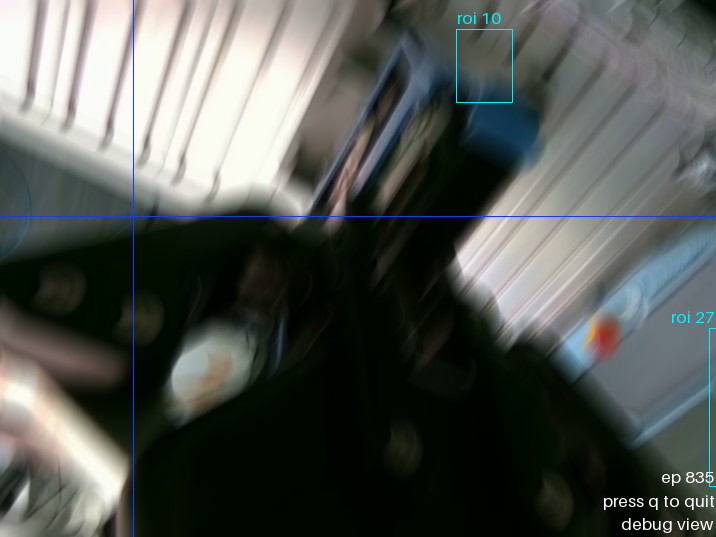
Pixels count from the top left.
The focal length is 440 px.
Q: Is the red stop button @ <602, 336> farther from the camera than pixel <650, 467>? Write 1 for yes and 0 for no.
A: 1
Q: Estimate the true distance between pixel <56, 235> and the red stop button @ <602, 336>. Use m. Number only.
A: 1.629
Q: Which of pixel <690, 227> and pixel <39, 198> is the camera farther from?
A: pixel <39, 198>
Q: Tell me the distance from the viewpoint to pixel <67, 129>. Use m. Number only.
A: 0.460
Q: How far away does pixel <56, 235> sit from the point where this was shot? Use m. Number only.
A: 1.478
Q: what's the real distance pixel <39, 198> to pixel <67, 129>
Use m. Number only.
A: 1.192
